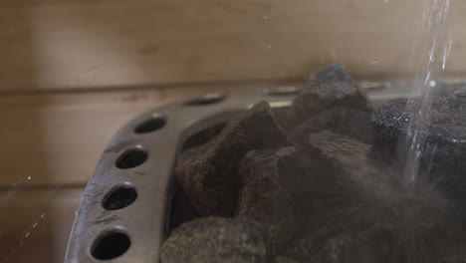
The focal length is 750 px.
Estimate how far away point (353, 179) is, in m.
0.49
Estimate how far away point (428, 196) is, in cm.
47.7
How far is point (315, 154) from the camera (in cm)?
50.3
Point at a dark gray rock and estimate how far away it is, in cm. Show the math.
Pixel: (226, 159)
Opposite edges: (192, 202), (271, 111)
Size in the image = √((271 - 192)² + (202 - 111)²) = 121 px
Real size ≈ 8.5 cm
Distance = focal length · real size / size in the image = 750 · 8.5 / 121 = 52.7 cm
